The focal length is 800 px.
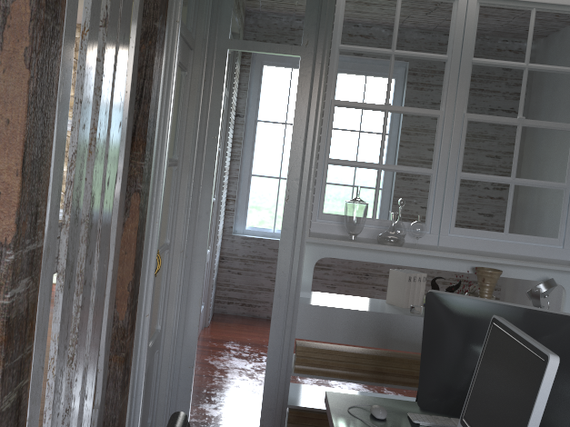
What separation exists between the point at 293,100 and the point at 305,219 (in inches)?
158

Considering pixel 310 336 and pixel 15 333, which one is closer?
pixel 15 333

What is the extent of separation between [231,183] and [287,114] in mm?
902

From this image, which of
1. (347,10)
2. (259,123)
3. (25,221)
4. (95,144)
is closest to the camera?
(25,221)

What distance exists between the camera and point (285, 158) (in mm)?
8090

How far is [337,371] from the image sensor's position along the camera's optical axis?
426cm

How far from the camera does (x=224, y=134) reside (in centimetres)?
711

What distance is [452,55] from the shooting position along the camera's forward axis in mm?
4493

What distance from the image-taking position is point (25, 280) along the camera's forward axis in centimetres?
138

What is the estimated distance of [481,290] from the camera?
14.2ft

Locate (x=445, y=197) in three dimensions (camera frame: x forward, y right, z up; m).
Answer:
(4.54, 0.89, 0.09)

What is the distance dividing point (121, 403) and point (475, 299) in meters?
1.21

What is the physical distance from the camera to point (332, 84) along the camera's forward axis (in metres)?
4.51

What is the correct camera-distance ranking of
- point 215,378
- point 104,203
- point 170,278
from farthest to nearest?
point 215,378 → point 170,278 → point 104,203

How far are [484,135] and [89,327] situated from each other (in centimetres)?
294

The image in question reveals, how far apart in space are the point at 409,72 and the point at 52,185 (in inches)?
125

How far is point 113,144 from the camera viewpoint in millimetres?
2251

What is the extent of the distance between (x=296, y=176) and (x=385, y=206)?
0.65 meters

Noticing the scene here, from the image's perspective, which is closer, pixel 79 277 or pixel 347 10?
pixel 79 277

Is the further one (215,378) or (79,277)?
(215,378)

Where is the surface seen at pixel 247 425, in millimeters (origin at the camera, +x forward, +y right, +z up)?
(4805, -224, -1262)

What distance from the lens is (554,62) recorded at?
14.9 ft

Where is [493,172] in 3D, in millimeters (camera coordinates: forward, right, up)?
(4566, 1154, 231)
